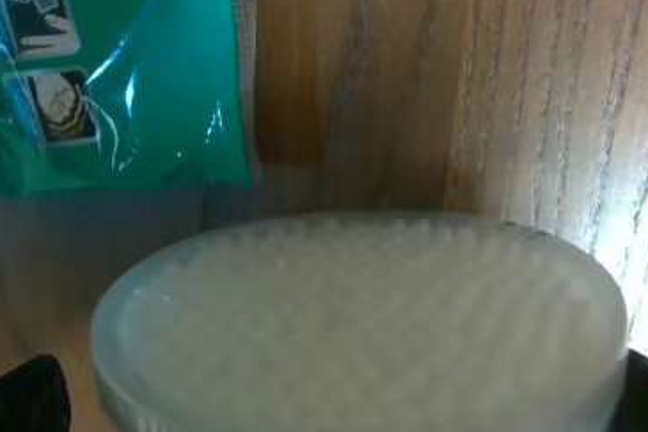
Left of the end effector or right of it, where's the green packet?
Left, that's it.

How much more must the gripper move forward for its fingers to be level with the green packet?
4 cm ahead.

